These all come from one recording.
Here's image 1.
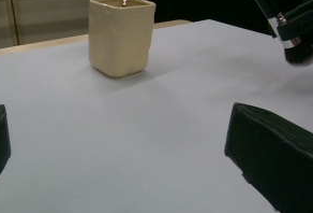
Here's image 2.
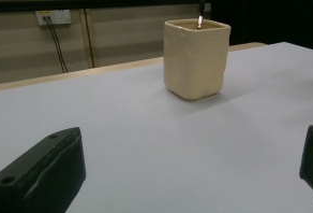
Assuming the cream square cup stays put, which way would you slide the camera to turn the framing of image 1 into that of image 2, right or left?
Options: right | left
left
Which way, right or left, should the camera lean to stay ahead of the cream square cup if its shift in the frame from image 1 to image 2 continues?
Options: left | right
right
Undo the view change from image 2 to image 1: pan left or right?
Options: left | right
left
